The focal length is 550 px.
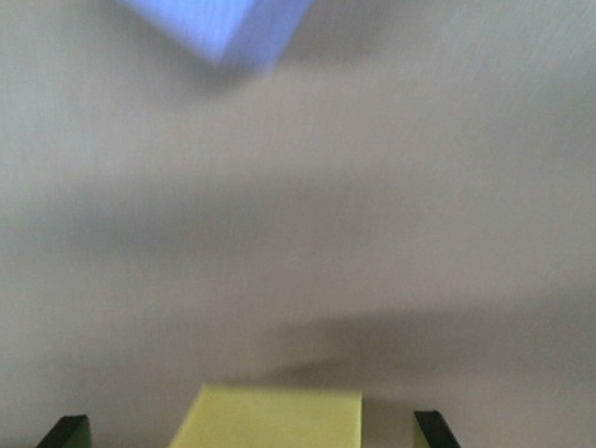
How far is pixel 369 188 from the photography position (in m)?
0.197

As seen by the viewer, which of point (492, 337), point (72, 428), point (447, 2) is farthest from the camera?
point (492, 337)

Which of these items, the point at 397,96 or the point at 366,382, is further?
the point at 366,382

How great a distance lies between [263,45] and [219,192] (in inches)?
2.42

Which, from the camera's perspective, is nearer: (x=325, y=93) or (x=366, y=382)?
(x=325, y=93)

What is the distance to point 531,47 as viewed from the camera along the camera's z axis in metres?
0.179

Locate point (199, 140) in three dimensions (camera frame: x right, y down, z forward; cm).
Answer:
(-3.6, -3.1, 20.2)

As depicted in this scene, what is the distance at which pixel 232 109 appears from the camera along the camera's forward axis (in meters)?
0.198

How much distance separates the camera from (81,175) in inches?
8.34

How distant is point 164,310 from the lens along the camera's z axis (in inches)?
8.60

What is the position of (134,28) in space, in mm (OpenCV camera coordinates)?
(-59, -71, 197)

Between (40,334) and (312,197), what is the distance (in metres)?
0.131

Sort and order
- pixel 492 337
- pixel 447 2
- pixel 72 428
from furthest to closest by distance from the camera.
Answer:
pixel 492 337, pixel 447 2, pixel 72 428

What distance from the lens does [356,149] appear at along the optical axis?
0.639 feet

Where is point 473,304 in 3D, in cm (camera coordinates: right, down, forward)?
(6.4, 2.9, 20.0)

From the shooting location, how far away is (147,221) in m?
0.212

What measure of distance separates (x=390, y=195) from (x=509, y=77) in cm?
5.6

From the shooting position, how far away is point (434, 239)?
0.198 meters

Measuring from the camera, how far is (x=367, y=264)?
0.203 meters

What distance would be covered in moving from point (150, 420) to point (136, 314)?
0.047 meters

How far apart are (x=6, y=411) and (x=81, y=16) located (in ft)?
0.567

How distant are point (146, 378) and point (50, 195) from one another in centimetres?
8.4

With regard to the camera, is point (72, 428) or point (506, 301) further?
point (506, 301)
